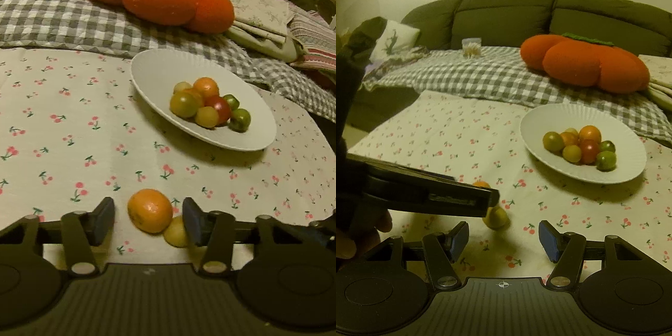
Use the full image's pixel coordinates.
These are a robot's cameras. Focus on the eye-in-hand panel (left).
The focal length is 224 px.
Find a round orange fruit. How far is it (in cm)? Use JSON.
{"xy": [150, 210], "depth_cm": 15.0}
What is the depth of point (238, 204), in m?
0.211
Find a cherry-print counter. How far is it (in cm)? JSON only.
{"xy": [31, 134], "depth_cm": 19.6}
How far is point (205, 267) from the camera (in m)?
0.062
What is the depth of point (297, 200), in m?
0.238
